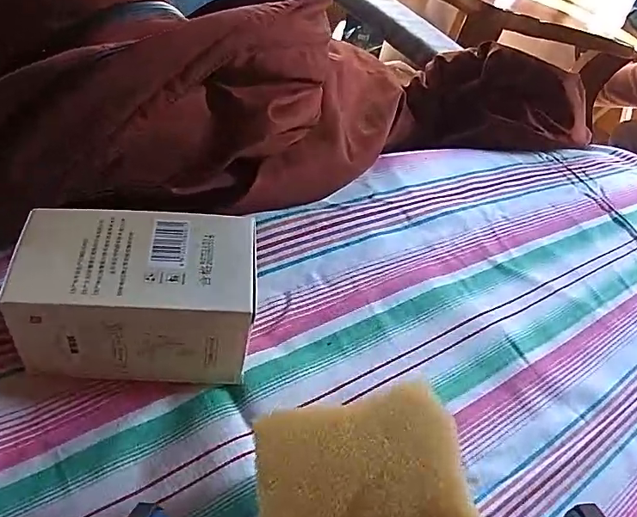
the surface at <57, 268> minus the surface at <438, 452> depth ... 5 cm
the surface at <128, 344> depth from viewpoint ... 19 cm
the surface at <582, 484> depth estimate ... 22 cm
farther object (the surface at <194, 49> | the surface at <533, 291>) ... the surface at <533, 291>
the surface at <501, 76> observed depth ... 43 cm
